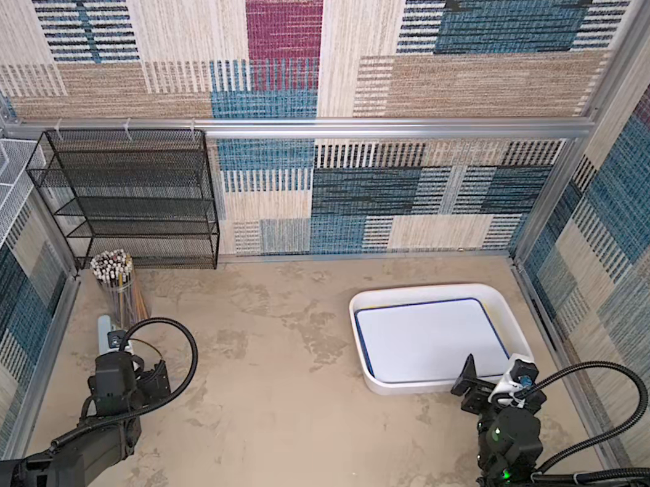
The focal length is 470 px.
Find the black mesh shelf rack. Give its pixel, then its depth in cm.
(148, 195), 111.5 cm
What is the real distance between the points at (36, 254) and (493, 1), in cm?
107.5
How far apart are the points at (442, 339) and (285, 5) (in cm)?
72.0
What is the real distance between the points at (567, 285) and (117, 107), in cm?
105.9
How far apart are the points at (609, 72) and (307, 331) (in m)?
0.781
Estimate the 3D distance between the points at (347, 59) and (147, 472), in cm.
86.6
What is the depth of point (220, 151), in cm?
103.2
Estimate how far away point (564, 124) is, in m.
0.966
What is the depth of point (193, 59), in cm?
86.5
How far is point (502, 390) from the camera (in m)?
0.762
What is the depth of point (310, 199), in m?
1.143
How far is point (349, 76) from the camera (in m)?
0.903
